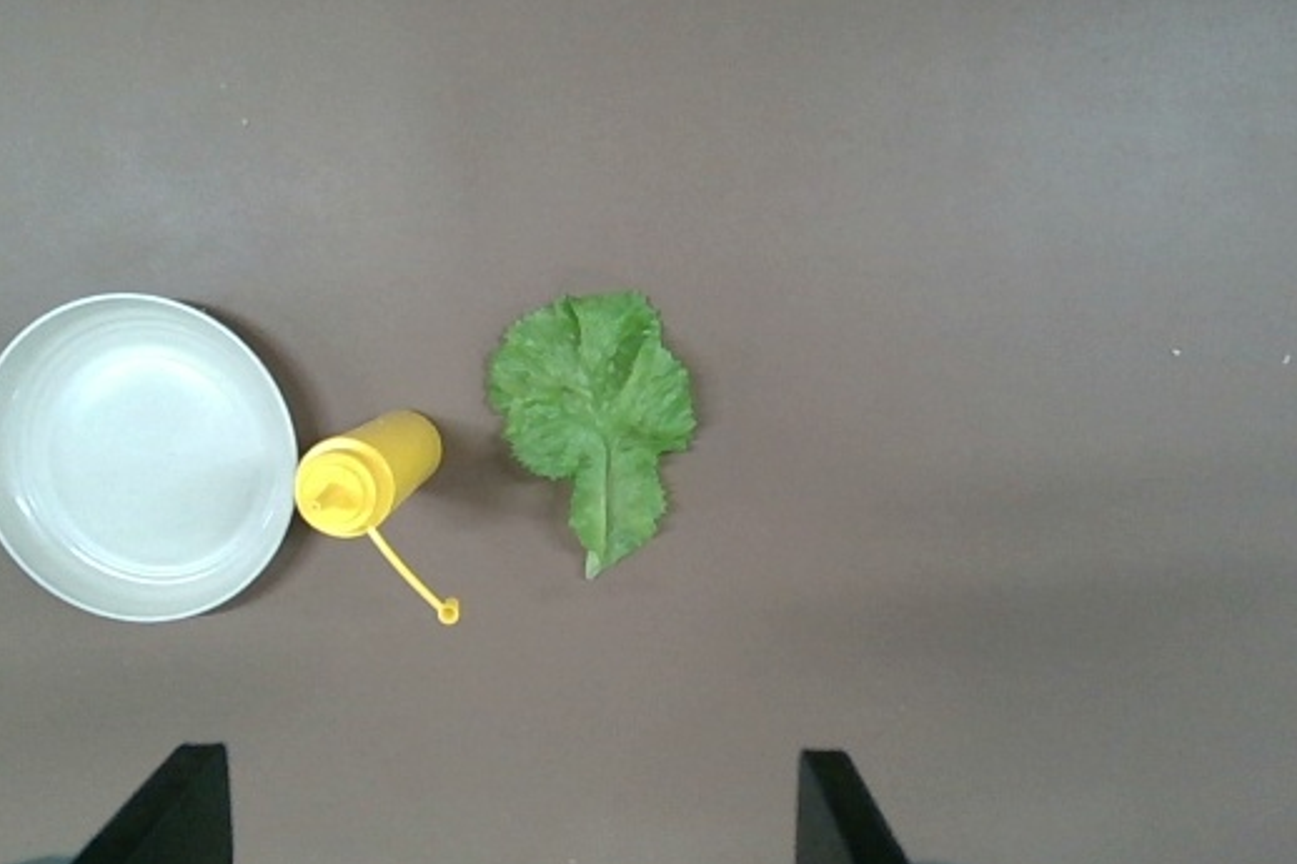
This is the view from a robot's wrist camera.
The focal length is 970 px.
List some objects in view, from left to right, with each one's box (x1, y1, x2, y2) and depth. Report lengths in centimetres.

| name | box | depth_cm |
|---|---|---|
| yellow squeeze bottle | [295, 411, 461, 626] | 44.5 |
| green leaf | [488, 293, 696, 579] | 56.9 |

